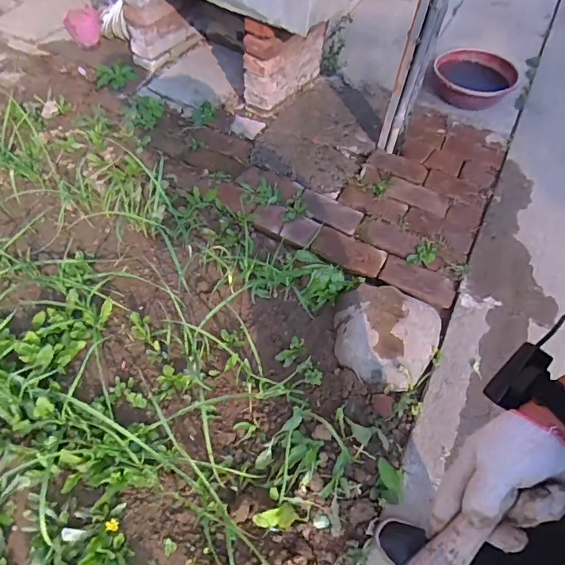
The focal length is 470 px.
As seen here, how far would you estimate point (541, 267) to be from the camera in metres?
1.53

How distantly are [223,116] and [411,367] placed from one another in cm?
124.3

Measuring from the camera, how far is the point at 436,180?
5.681 ft

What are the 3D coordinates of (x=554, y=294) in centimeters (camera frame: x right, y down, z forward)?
(86.4, 3.7, 148.5)

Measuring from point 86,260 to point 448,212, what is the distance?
4.076 ft

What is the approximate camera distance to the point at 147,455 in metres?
1.09

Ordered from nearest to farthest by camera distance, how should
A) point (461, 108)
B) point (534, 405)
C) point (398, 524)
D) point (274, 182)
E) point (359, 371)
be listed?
point (534, 405)
point (398, 524)
point (359, 371)
point (274, 182)
point (461, 108)

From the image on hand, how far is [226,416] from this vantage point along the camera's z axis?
50.25 inches

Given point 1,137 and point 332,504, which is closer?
point 332,504

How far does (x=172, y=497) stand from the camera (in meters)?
1.14

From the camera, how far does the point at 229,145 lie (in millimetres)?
1809

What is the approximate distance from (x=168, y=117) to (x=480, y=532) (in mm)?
1873

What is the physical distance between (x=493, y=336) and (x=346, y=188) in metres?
0.70

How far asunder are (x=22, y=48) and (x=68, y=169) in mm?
932

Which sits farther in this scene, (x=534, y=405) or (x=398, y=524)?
(x=398, y=524)

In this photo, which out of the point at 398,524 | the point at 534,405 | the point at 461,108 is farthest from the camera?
the point at 461,108

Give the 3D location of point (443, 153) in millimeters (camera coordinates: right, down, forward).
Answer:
(622, -497, 1799)

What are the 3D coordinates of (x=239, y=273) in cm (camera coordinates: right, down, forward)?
(-13.8, -2.9, 149.5)

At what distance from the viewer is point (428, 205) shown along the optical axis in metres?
1.65

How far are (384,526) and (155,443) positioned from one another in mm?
595

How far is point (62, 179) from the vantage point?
1689 millimetres

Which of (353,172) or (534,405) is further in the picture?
(353,172)

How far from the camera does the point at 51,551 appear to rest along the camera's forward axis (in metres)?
0.99
